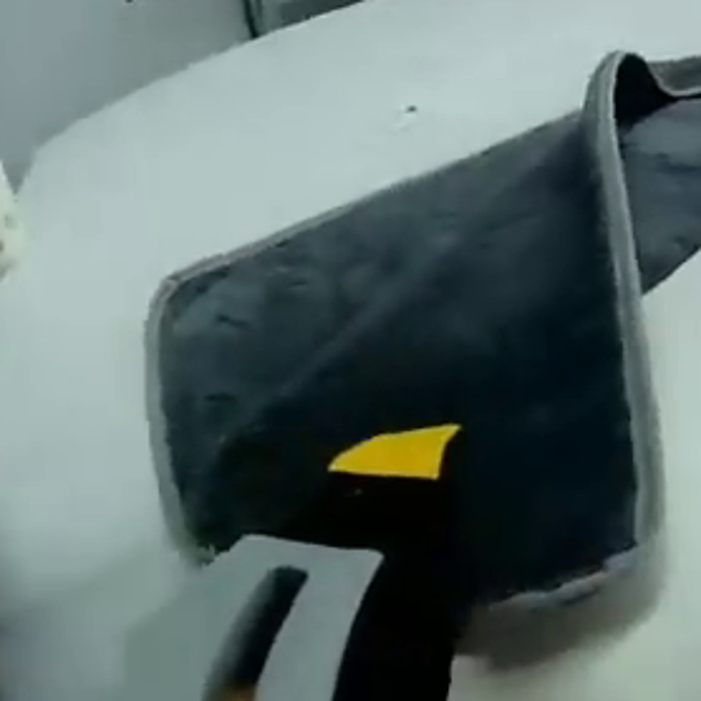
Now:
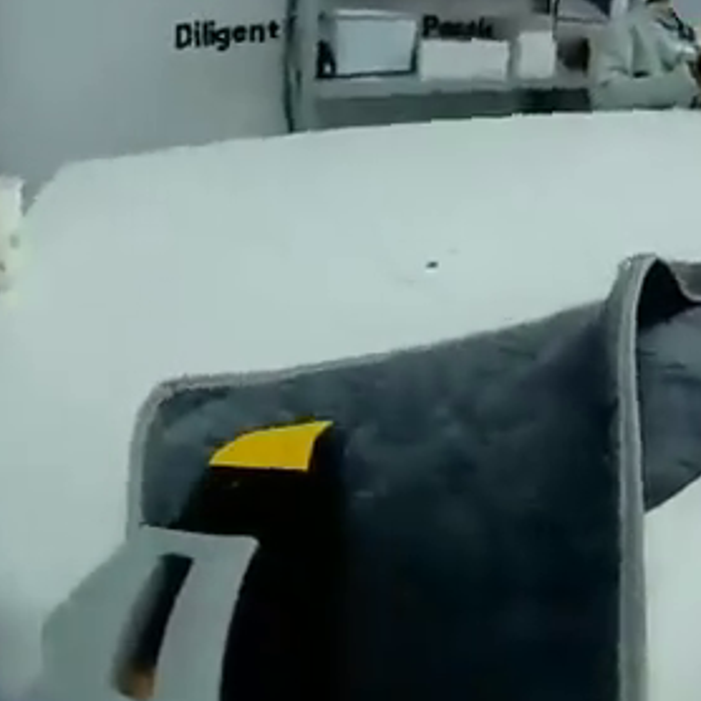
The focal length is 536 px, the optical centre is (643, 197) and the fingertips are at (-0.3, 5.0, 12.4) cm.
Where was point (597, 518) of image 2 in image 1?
[593, 297]
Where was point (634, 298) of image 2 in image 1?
[609, 88]
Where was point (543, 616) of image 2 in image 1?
[552, 407]
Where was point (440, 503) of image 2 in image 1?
[438, 313]
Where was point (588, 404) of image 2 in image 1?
[574, 194]
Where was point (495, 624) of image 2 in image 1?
[508, 425]
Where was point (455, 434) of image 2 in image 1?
[446, 246]
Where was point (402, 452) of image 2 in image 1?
[395, 276]
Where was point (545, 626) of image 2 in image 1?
[556, 417]
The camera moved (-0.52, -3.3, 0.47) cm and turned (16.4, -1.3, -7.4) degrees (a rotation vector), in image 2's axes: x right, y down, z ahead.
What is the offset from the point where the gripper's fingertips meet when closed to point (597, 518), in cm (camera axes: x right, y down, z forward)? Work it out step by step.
Match in image 1: (593, 297)
Lens distortion: too large to triangulate
Depth: about 19.0 cm
Right of the camera: about -1.9 cm
Down from the camera: about 13.1 cm
Offset = (right, down, depth) - fingertips = (-1.9, 13.1, 19.0) - (-0.3, 5.0, 12.4) = (-1.6, 8.1, 6.6) cm
Is that point where the fingertips would close? no
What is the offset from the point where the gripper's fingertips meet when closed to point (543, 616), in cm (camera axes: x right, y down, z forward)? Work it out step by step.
Match in image 1: (552, 407)
Lens distortion: too large to triangulate
Depth: about 14.3 cm
Right of the camera: about -3.5 cm
Down from the camera: about 14.7 cm
Offset = (right, down, depth) - fingertips = (-3.5, 14.7, 14.3) - (-0.3, 5.0, 12.4) = (-3.2, 9.7, 1.9) cm
Is that point where the fingertips would close? no
